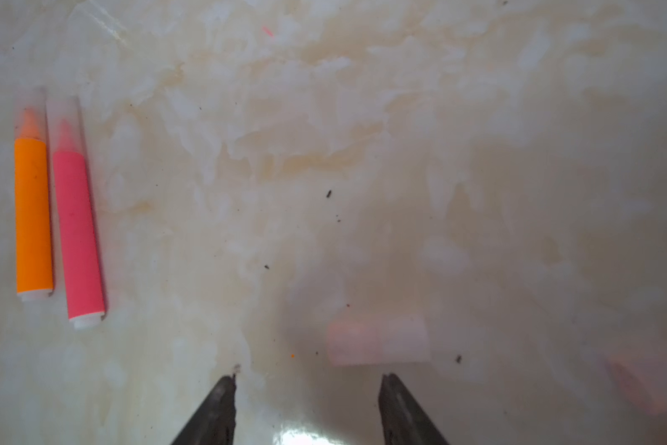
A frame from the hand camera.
Please state how far the translucent pen cap seen at 63,107 has to travel left/right, up/down and forward/back, in directions relative to the camera, to get to the pink pen seen at 77,230. Answer in cm. 3.3 to the right, 7.7 down, 2.9 back
For the orange pen seen at 32,209 to end up horizontally centred in the image, which way sideways does it need to move? right
Assuming the translucent pen cap seen at 63,107 stays put, should the orange pen seen at 32,209 be carried down or up in the picture to reach it? up
